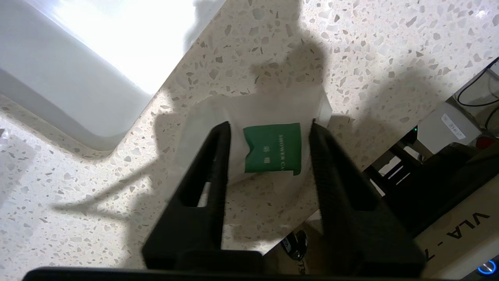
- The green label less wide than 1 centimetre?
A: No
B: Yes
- A
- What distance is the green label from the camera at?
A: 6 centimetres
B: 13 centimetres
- B
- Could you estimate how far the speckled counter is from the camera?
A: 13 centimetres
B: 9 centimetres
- A
